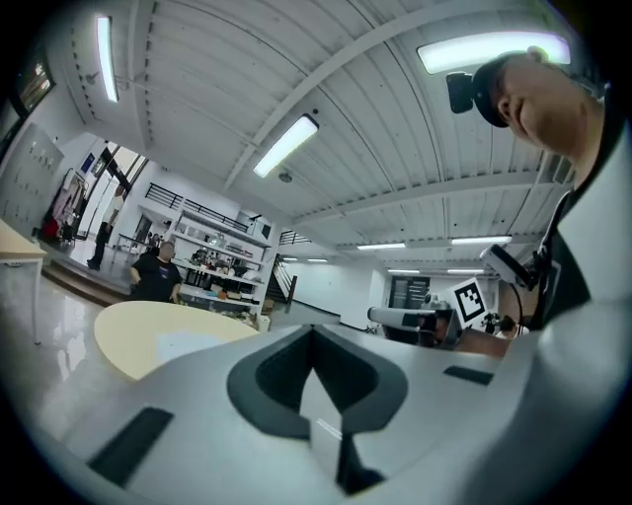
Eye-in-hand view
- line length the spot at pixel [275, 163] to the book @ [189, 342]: 6.3 ft
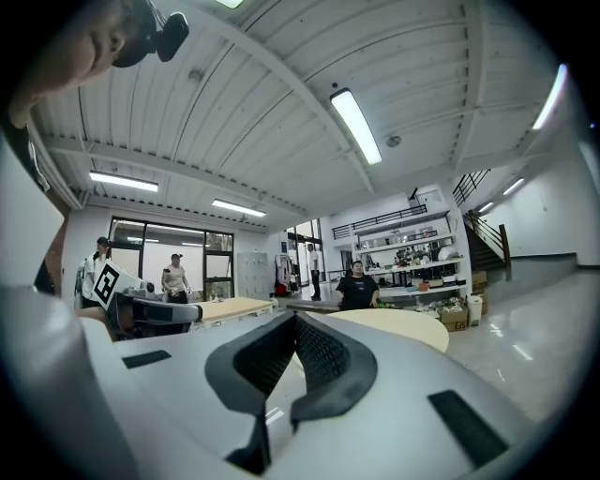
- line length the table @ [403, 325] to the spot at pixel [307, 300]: 11.3 ft
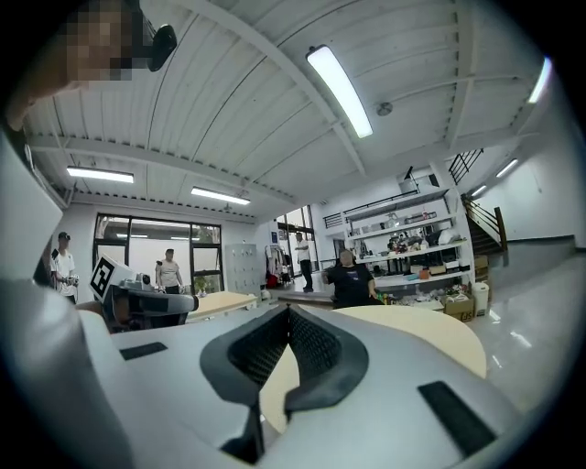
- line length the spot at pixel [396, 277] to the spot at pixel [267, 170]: 10.1 ft
